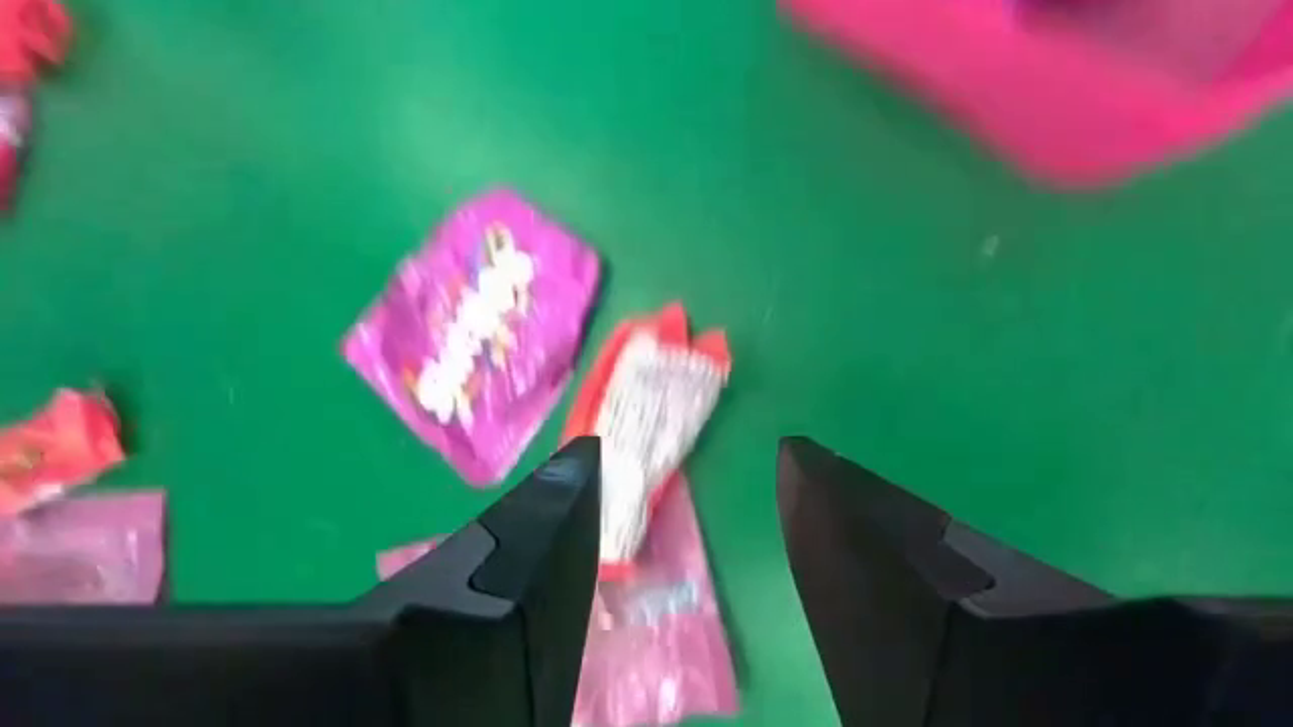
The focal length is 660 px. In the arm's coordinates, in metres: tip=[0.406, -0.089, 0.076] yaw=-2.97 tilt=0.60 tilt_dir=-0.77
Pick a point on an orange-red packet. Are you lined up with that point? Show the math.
Orange-red packet: at (645, 429)
Going straight down, the gripper lands at: (789, 462)
Error right in the picture ≈ -0.034 m
Error up in the picture ≈ 0.009 m
Picture right, in the arm's axes = (cos(yaw), sin(yaw)) = (cos(-2.97), sin(-2.97)) = (-0.985, -0.171)
Picture up, in the arm's axes = (-sin(yaw), cos(yaw)) = (0.171, -0.985)
Move = error right × picture right + error up × picture up = -0.034 × (-0.985, -0.171) + 0.009 × (0.171, -0.985) = (0.035, -0.003) m
New position = tip + move = (0.406, -0.089) + (0.035, -0.003) = (0.441, -0.092) m
Length of the move = √(0.035² + (-0.003)²) = 0.035 m
Lined up (within 0.02 m)? 0.035 ≥ 0.02, so no
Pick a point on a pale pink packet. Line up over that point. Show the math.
Pale pink packet: at (645, 610)
Going straight down, the gripper lands at: (789, 462)
Error right in the picture ≈ -0.040 m
Error up in the picture ≈ -0.042 m
Picture right, in the arm's axes = (cos(yaw), sin(yaw)) = (cos(-2.97), sin(-2.97)) = (-0.985, -0.171)
Picture up, in the arm's axes = (-sin(yaw), cos(yaw)) = (0.171, -0.985)
Move = error right × picture right + error up × picture up = -0.040 × (-0.985, -0.171) + (-0.042) × (0.171, -0.985) = (0.032, 0.048) m
New position = tip + move = (0.406, -0.089) + (0.032, 0.048) = (0.438, -0.041) m
Length of the move = √(0.032² + 0.048²) = 0.058 m
Lined up to begin with (within 0.02 m)? 0.058 ≥ 0.02, so no
